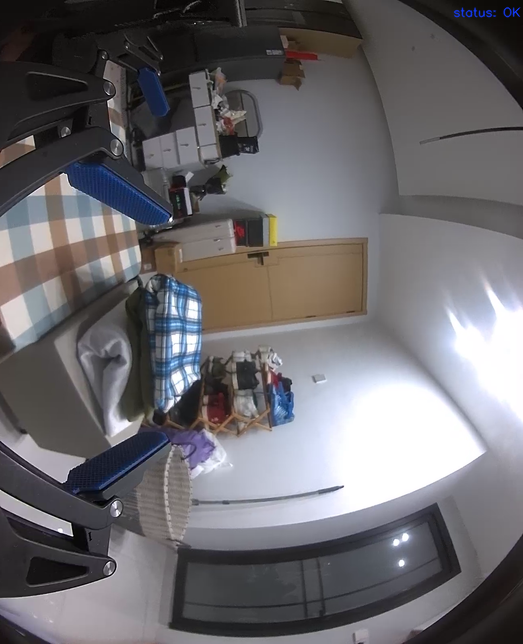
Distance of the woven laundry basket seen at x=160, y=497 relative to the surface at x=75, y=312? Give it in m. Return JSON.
{"result_m": 0.67}

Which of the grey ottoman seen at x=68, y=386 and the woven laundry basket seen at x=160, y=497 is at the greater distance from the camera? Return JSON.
{"result": "woven laundry basket"}

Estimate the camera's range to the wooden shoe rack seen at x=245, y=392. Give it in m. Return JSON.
{"result_m": 1.35}

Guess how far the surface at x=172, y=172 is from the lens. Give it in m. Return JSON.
{"result_m": 1.49}

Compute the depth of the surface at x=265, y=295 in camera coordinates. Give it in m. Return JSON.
{"result_m": 2.32}

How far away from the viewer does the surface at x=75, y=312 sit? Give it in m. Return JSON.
{"result_m": 0.43}

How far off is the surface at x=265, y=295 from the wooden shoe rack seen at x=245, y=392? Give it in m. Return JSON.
{"result_m": 1.20}

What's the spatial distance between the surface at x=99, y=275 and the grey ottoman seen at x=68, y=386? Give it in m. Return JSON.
{"result_m": 0.30}

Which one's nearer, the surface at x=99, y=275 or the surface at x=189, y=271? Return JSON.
{"result": "surface at x=99, y=275"}

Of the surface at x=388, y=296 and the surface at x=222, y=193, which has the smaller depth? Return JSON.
{"result": "surface at x=222, y=193"}

